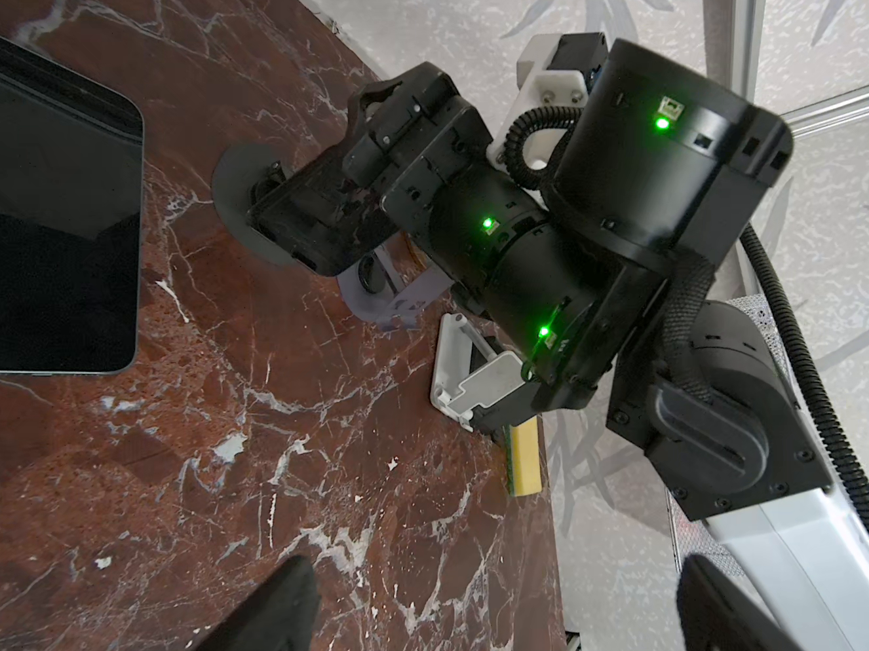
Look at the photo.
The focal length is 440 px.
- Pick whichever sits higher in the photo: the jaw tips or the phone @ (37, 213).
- the phone @ (37, 213)
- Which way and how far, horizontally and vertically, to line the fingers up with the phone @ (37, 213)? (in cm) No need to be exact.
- left 22 cm and up 4 cm
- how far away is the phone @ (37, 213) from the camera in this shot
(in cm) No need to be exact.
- 21 cm
